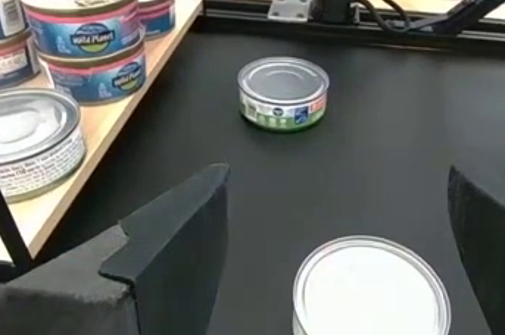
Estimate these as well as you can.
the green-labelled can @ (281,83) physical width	7.8 cm
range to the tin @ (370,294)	26.4 cm
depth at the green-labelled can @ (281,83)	44.8 cm
